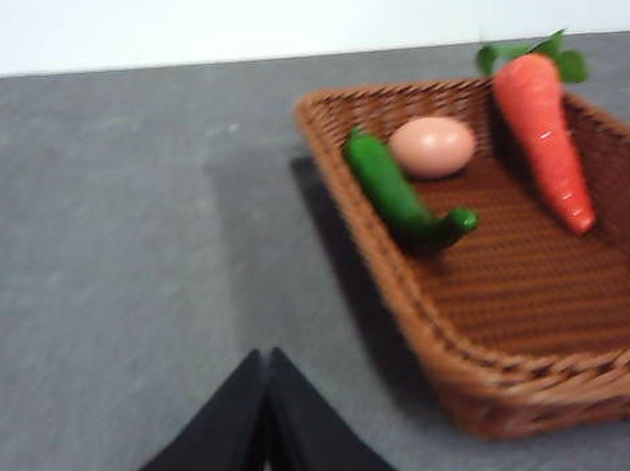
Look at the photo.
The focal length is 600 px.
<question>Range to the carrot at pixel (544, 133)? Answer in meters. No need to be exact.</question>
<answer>around 0.39 m</answer>
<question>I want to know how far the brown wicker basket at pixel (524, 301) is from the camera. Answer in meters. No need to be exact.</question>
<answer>around 0.32 m</answer>
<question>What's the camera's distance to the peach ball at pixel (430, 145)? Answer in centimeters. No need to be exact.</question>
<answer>around 41 cm</answer>
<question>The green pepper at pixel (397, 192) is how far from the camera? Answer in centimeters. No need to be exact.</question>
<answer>around 37 cm</answer>
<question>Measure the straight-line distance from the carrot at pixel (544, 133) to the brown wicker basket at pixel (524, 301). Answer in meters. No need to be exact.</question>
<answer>around 0.13 m</answer>
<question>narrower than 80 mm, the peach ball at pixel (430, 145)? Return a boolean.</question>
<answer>true</answer>
